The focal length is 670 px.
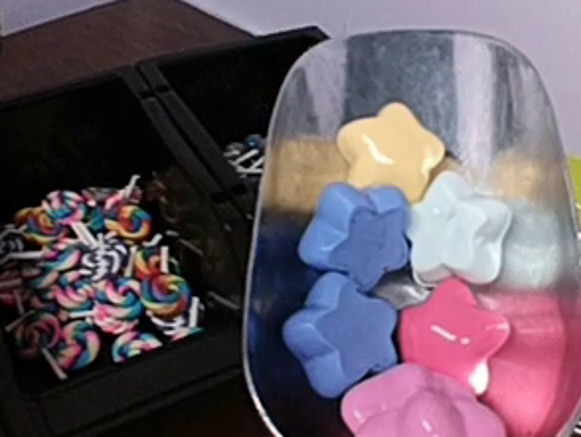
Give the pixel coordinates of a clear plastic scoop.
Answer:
(415, 252)

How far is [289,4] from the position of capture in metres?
0.709

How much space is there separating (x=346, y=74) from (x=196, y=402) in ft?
0.580

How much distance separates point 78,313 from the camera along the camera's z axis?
1.034 ft

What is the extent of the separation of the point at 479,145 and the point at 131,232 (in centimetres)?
25.0

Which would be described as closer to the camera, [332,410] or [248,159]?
[332,410]

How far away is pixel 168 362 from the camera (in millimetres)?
267

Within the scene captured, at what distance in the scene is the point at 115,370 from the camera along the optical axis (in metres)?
0.260

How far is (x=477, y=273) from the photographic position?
119mm

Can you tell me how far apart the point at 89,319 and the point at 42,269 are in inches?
1.55

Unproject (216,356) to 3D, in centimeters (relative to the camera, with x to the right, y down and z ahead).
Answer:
(-3.1, 5.7, 27.4)

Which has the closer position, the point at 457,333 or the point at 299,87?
the point at 457,333

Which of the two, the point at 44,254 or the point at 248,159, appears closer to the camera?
the point at 44,254

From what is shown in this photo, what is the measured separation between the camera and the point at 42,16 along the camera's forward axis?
75.2cm

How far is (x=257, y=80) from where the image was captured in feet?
1.341

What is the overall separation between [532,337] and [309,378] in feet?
0.128

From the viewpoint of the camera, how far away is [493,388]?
10.8cm

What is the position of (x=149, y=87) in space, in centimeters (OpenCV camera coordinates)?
(-7.5, -6.7, 34.5)
